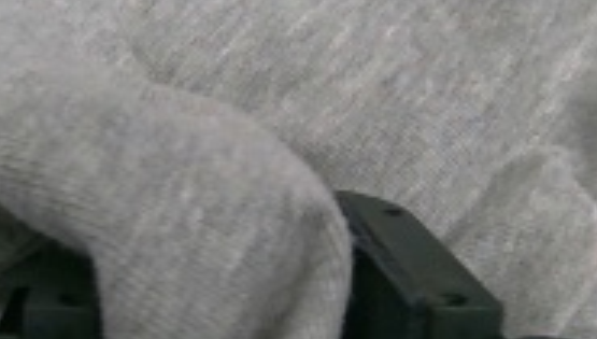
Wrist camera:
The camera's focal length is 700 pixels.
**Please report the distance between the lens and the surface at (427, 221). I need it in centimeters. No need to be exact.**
Roughly 10 centimeters.

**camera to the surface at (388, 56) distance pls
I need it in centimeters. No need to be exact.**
Roughly 10 centimeters.

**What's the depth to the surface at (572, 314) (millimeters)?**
Roughly 95 millimeters.

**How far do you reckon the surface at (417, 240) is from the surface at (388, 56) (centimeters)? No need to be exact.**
Roughly 3 centimeters.

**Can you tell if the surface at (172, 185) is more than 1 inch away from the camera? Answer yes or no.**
Yes.

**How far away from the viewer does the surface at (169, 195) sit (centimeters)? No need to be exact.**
Roughly 7 centimeters.

